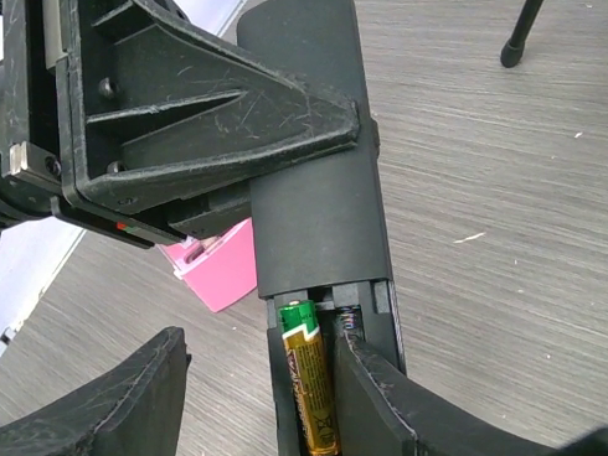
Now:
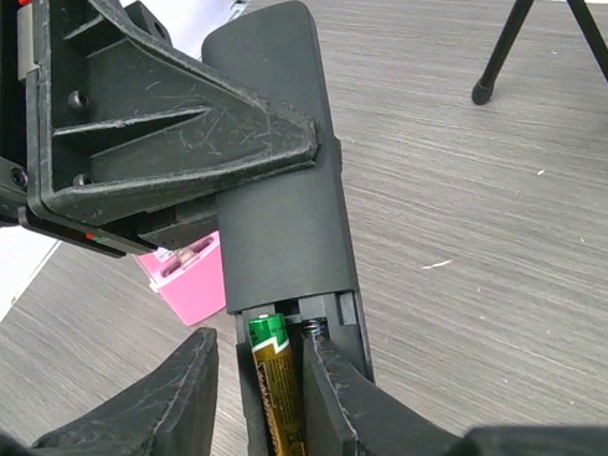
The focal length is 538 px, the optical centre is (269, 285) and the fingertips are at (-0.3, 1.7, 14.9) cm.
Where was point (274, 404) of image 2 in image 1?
[304, 391]
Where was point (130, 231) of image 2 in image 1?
[161, 220]
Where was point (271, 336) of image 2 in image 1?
[301, 323]
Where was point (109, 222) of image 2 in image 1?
[143, 210]
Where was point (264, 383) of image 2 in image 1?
[294, 370]
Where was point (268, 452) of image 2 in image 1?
[298, 438]
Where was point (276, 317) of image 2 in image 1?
[306, 304]
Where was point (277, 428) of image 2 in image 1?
[307, 414]
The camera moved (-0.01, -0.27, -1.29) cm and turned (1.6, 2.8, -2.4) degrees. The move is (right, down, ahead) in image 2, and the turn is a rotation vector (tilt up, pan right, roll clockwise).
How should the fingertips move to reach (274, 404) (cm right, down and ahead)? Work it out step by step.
Same point in image 1: (304, 391)
Lens distortion: small
With the camera's turn undone = (304, 391) rotated by (-1.6, -2.8, 2.4) degrees = (273, 407)
Shift in y = 407 − 404 = 3 px, too small to triangulate
Depth ≈ 14.6 cm
Right of the camera = (x − centre x) × depth ÷ focal length = (274 − 269) × 14.6 ÷ 538 = 0.1 cm
Down from the camera = (y − centre y) × depth ÷ focal length = (404 − 285) × 14.6 ÷ 538 = 3.2 cm
Offset = (right, down, depth) − fingertips = (0.1, 3.2, 14.6) − (-0.3, 1.7, 14.9) = (0.4, 1.5, -0.3) cm
Between the fingers? yes
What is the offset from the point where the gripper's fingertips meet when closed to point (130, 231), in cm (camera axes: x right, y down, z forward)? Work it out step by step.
Same point in image 1: (161, 220)
Lens distortion: small
With the camera's turn undone = (161, 220) rotated by (-1.6, -2.8, 2.4) degrees = (136, 230)
Shift in x = 136 − 130 = 6 px, too small to triangulate
Depth ≈ 19.5 cm
Right of the camera = (x − centre x) × depth ÷ focal length = (130 − 269) × 19.5 ÷ 538 = -5.0 cm
Down from the camera = (y − centre y) × depth ÷ focal length = (231 − 285) × 19.5 ÷ 538 = -2.0 cm
Offset = (right, down, depth) − fingertips = (-5.0, -2.0, 19.5) − (-0.3, 1.7, 14.9) = (-4.7, -3.7, 4.6) cm
Between the fingers? no
